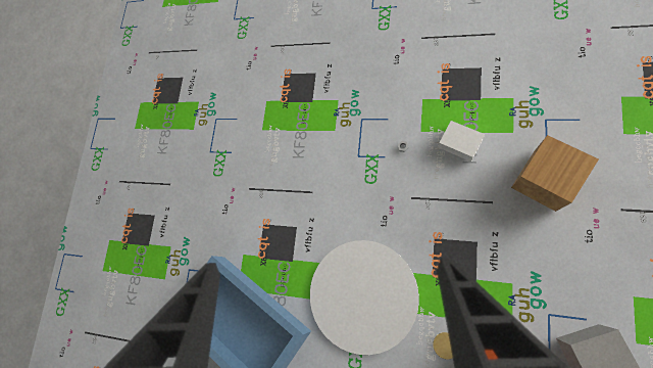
Which is farther away in this picture, pixel column 63, row 138 or the tray at column 250, row 325? pixel column 63, row 138
Which is farther away in this picture, the nut at column 402, row 143 or the coin at column 443, row 346? the nut
Which is farther away in this picture, pixel column 80, row 191 or the block at column 461, row 141? pixel column 80, row 191
Which is farther away in this picture, the coaster at column 364, row 297 or pixel column 156, row 3? pixel column 156, row 3
